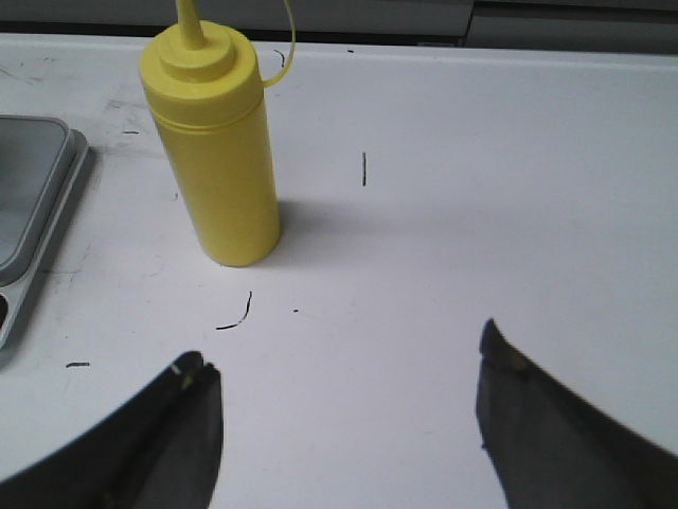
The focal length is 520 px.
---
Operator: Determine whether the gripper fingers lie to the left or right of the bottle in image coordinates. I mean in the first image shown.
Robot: right
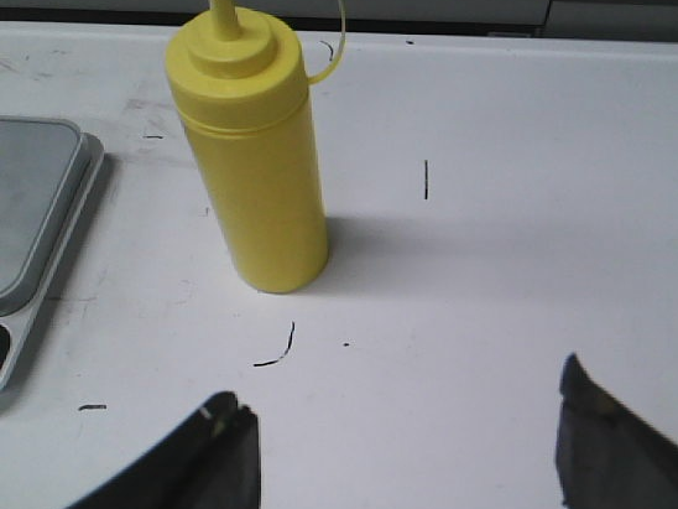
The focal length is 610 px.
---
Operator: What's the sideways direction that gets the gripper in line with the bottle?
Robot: left
